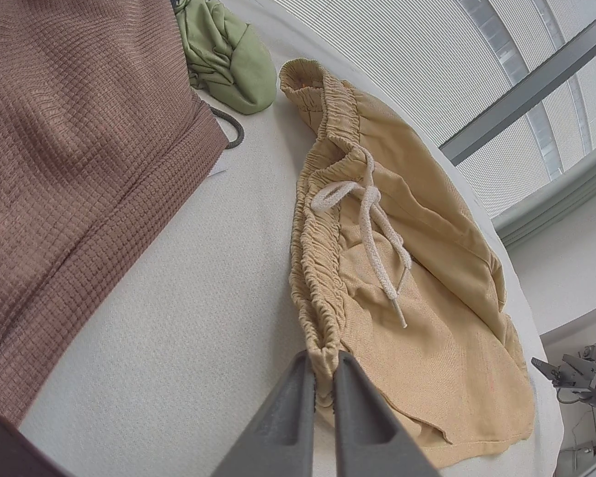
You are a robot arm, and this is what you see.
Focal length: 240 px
point column 461, row 283 distance from viewpoint = 18.6 centimetres
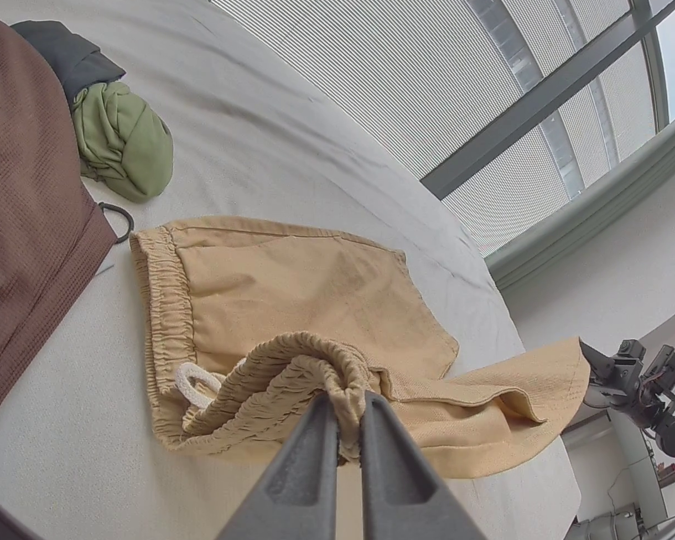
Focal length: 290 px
point column 461, row 242 distance from viewpoint = 122.7 centimetres
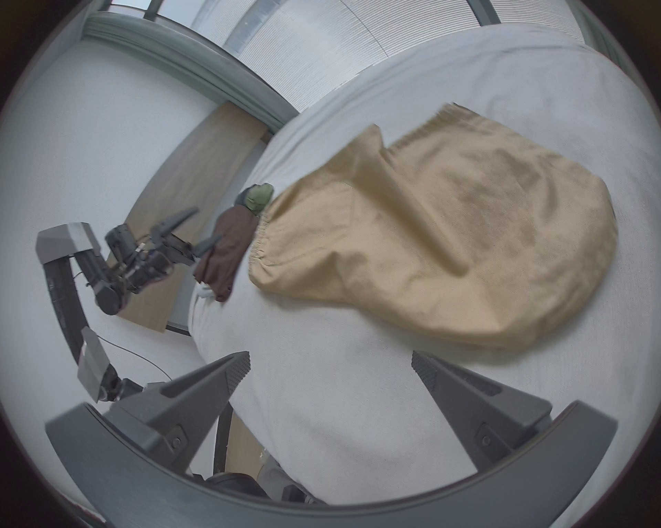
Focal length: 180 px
point column 258, row 299 distance from viewpoint = 31.9 centimetres
